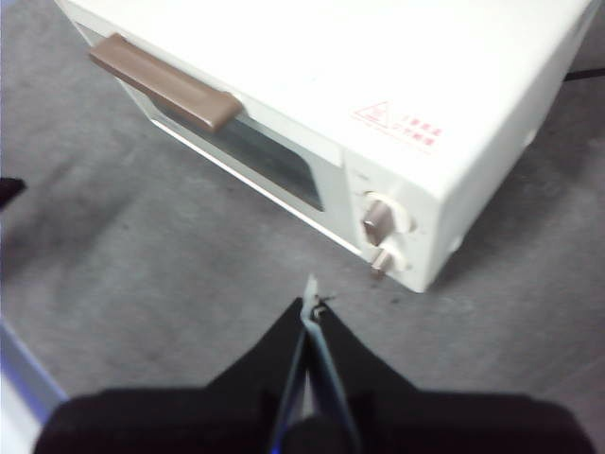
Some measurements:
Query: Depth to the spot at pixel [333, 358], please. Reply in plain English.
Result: The spot at pixel [333, 358] sits about 3.6 inches away.
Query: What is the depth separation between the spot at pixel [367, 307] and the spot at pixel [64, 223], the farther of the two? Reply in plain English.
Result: That's about 3.8 inches.
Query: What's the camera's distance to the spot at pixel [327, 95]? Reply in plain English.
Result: About 9.8 inches from the camera.
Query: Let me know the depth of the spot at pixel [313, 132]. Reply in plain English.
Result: Around 9.6 inches.
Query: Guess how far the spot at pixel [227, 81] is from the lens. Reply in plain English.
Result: Its depth is about 10.5 inches.
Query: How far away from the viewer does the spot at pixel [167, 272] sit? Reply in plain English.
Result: 17.4 inches from the camera.
